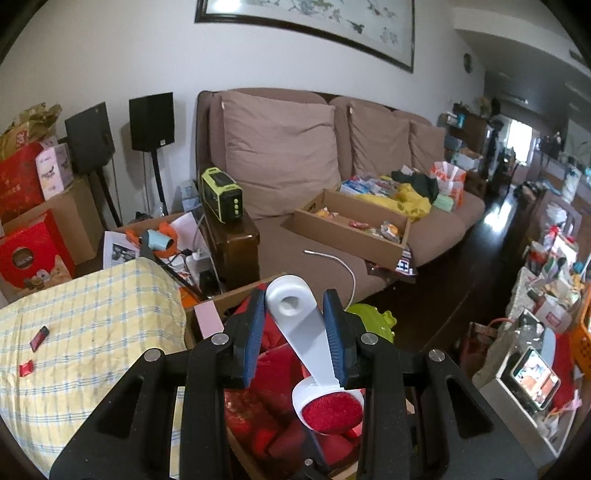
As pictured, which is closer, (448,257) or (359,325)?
(359,325)

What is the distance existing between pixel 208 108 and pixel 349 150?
29.38 inches

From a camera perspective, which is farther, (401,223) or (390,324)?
(401,223)

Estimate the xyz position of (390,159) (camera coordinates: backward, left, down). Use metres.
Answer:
(-1.225, -0.596, -0.484)

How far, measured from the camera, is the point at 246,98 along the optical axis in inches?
30.37

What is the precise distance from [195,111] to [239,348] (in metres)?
1.122

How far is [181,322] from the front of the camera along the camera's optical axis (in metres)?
0.325

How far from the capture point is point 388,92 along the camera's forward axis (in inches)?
54.16

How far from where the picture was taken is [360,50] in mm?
1091

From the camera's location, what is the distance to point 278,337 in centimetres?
34.3

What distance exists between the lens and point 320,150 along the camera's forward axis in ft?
3.126

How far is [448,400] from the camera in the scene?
43 millimetres

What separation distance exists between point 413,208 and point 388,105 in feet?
3.598

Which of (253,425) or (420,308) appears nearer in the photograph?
(253,425)

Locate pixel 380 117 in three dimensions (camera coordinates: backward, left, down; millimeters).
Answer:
(-1165, -533, -739)

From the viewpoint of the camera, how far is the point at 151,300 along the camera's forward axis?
0.295 metres

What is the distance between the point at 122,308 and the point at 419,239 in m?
0.981

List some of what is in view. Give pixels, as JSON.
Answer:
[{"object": "yellow checked bed", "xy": [92, 325]}]
